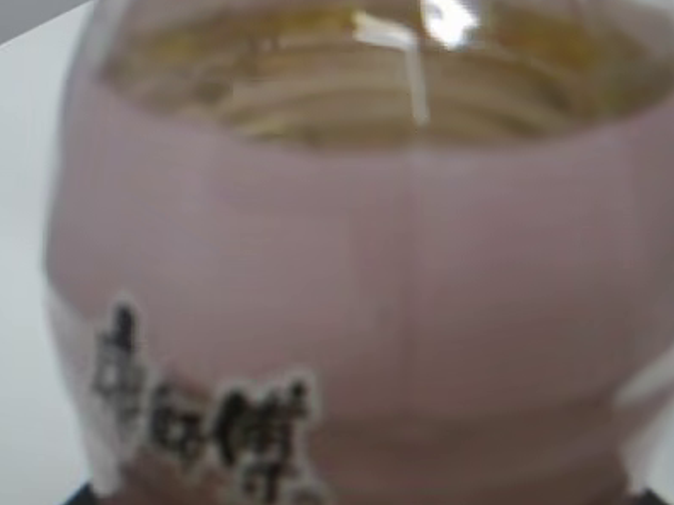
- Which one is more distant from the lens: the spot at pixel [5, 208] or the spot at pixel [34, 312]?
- The spot at pixel [5, 208]
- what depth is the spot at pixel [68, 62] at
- 0.466 m
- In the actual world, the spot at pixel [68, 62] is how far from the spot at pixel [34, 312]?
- 0.212 m
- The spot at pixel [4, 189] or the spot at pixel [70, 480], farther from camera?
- The spot at pixel [4, 189]
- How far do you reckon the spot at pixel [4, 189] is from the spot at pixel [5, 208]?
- 0.016 m
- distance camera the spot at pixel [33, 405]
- 0.266 m
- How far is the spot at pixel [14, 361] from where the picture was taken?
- 0.282 m
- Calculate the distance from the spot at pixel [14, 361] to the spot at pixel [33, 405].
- 0.024 m
